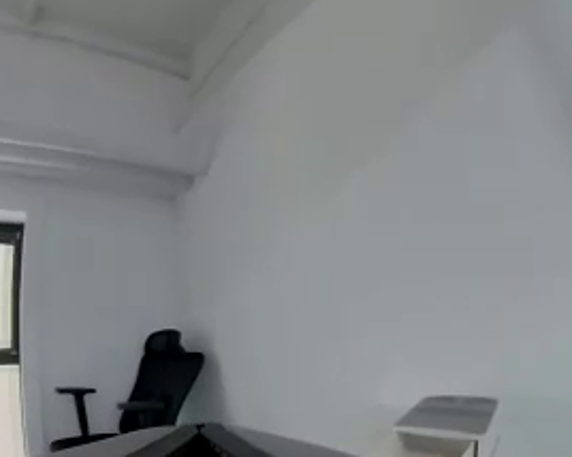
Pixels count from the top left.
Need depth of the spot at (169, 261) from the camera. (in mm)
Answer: Approximately 2102 mm.
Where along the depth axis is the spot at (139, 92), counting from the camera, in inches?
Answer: Around 86.3 in.
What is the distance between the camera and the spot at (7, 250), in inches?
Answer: Estimated at 63.1 in.
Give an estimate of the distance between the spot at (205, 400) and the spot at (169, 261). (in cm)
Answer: Just about 96.0 cm.
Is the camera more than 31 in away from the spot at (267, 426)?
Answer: Yes.
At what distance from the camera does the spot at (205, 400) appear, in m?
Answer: Roughly 1.722 m.
